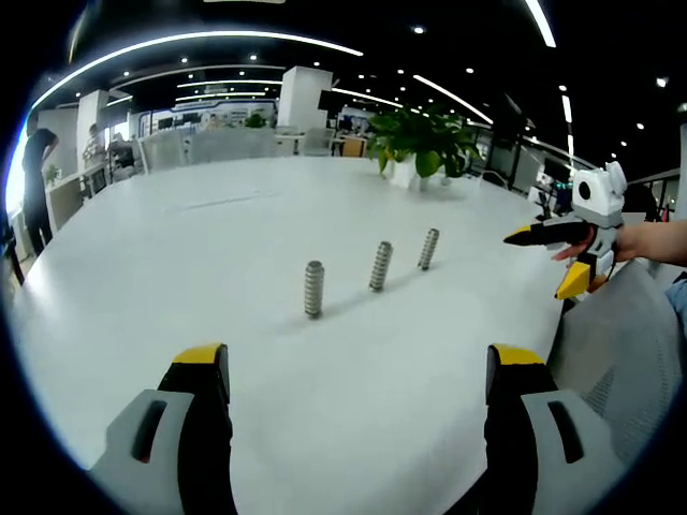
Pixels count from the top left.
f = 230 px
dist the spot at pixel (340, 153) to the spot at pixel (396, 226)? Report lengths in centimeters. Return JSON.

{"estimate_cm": 398.8}

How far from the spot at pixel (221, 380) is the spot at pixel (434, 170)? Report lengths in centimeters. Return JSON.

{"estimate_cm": 67.0}

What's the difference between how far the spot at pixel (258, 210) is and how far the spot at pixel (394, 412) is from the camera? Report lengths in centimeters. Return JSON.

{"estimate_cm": 27.4}

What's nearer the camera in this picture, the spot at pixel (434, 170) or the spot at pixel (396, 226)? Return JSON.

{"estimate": "spot at pixel (396, 226)"}

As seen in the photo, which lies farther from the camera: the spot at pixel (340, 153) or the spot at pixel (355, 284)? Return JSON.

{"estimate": "spot at pixel (340, 153)"}

